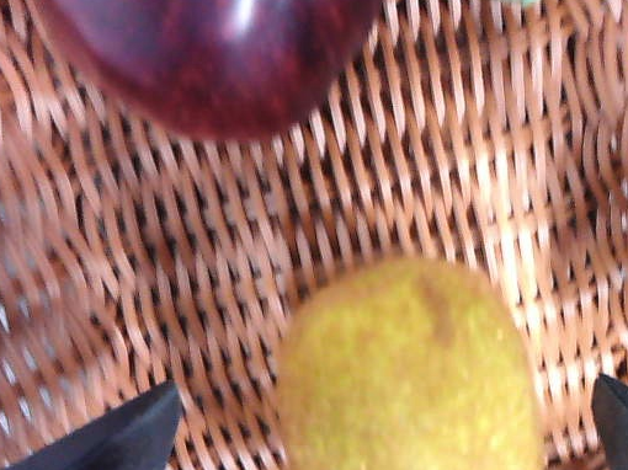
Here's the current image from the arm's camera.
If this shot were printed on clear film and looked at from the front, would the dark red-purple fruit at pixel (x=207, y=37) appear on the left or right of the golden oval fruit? left
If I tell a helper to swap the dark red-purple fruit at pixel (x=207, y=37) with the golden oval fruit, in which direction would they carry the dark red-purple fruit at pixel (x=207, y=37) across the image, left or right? right
